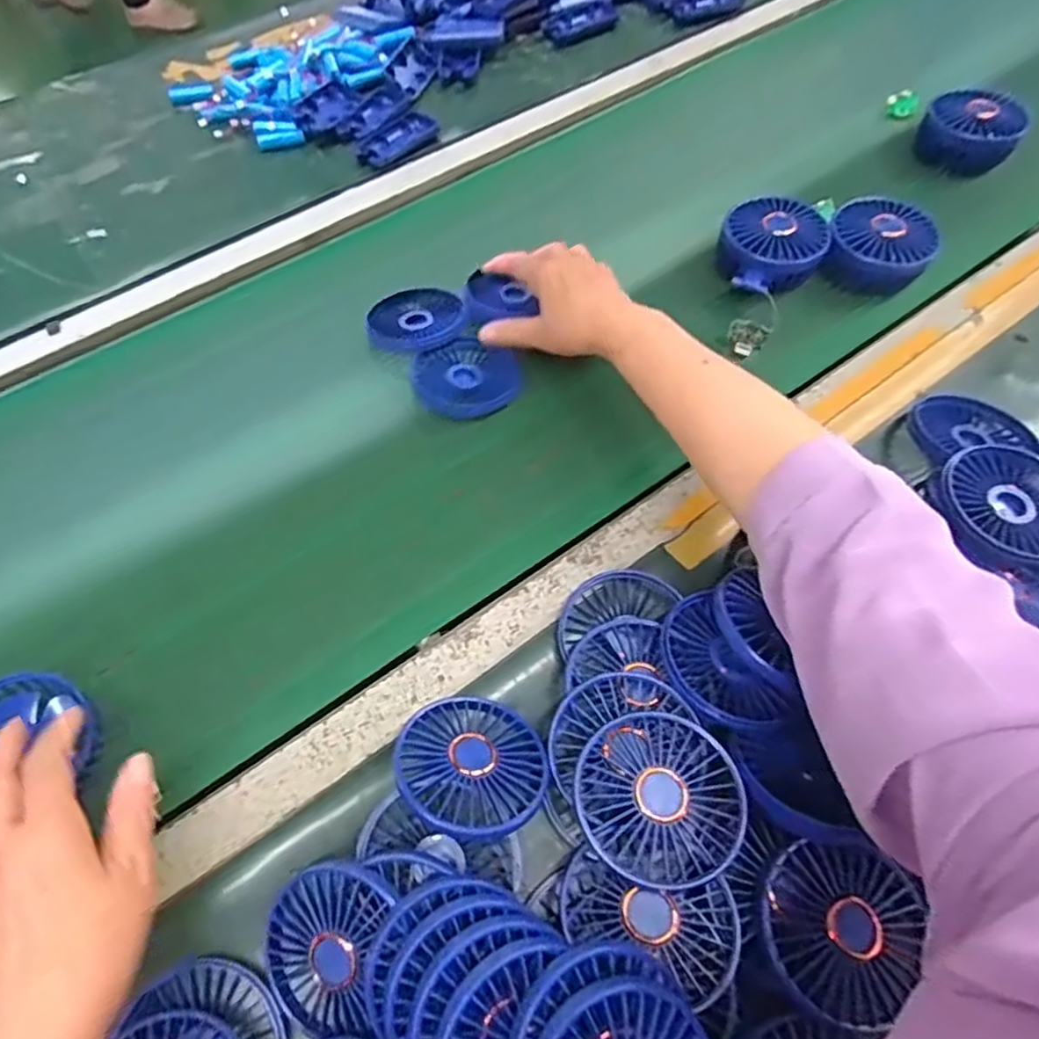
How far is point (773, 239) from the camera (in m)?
0.596
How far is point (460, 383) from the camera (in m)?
0.577
